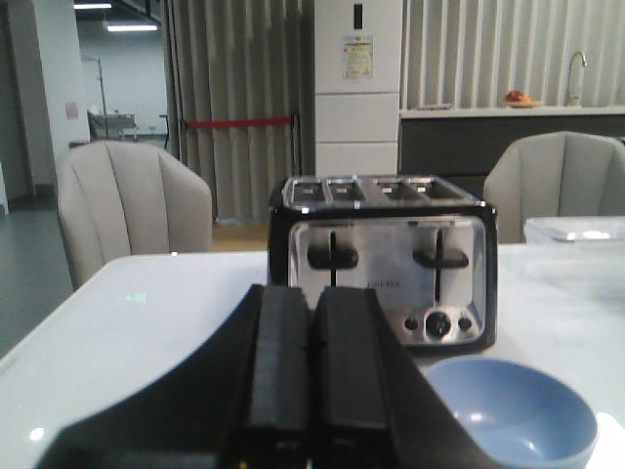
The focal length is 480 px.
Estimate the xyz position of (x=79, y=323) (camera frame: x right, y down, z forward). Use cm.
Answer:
(-31.3, 14.9, 64.7)

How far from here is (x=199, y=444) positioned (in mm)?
61

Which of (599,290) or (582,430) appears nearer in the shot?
(582,430)

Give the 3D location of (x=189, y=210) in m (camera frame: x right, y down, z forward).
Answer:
(-0.416, -0.007, 1.617)

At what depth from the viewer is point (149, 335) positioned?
0.611 meters

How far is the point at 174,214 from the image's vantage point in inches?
63.91

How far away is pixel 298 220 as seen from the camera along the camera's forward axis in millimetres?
510

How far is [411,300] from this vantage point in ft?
1.741

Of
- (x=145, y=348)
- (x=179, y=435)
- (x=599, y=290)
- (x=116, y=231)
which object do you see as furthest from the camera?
(x=116, y=231)

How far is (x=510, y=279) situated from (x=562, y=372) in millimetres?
278

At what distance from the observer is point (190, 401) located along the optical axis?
0.071 metres

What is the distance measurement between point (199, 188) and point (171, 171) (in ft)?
0.372

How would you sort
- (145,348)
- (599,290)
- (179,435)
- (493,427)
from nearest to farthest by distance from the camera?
1. (179,435)
2. (493,427)
3. (145,348)
4. (599,290)

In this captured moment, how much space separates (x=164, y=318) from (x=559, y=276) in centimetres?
62.6

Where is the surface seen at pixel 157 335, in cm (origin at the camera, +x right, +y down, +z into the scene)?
(-19.7, 15.6, 61.0)

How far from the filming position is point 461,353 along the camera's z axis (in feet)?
1.763

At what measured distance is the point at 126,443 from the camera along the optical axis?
60 millimetres

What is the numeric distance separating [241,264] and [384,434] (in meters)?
0.818

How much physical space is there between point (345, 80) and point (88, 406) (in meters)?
3.117

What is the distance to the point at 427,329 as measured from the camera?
1.733 feet

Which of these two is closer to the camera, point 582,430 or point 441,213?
point 582,430

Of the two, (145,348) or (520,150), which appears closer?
(145,348)

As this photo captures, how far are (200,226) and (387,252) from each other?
3.923ft
